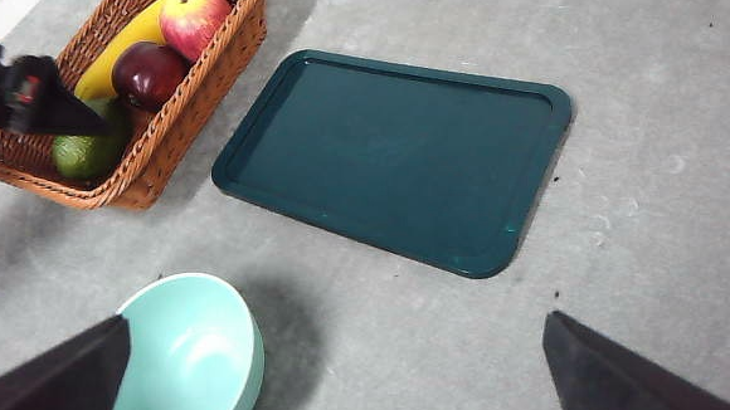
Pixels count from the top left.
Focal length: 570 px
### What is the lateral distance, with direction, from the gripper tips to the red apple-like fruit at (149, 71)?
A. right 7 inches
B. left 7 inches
B

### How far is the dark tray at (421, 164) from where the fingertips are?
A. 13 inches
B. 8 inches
A

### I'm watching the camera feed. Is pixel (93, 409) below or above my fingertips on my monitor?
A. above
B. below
B

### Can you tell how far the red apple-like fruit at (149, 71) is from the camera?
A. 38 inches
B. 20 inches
B

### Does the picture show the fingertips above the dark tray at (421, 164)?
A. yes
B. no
B

